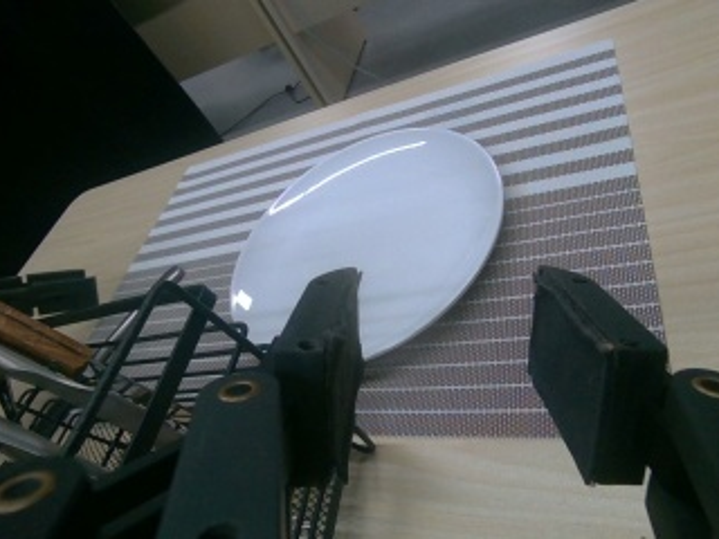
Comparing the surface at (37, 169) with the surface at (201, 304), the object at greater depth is the surface at (37, 169).
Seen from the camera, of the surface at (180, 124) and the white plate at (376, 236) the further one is the surface at (180, 124).
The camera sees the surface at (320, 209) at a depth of 15.1 inches.
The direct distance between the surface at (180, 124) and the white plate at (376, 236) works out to 57.4 inches.
